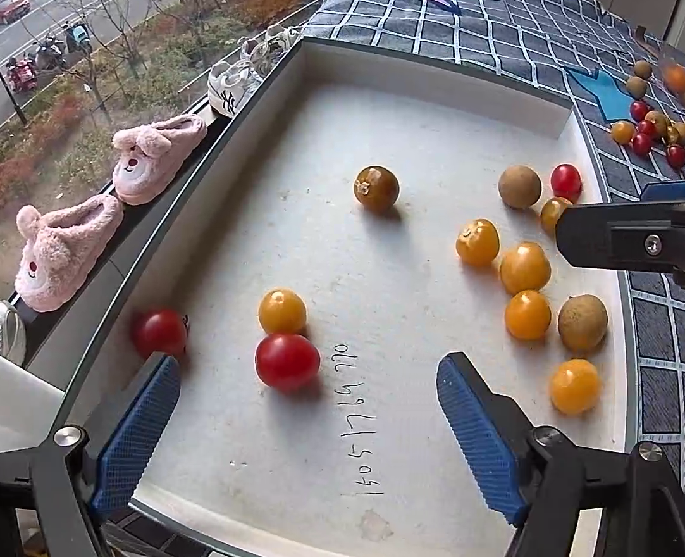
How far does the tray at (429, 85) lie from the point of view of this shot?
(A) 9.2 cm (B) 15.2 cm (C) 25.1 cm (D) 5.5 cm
C
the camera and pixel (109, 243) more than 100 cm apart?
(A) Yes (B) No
B
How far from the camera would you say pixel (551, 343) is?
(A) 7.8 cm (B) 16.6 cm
B
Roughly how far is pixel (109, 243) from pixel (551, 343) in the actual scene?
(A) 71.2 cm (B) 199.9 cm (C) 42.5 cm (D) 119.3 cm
A
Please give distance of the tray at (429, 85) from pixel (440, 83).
0.8 cm
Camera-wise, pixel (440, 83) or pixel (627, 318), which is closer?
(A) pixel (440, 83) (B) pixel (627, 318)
B
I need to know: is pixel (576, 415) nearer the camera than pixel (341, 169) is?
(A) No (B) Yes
B
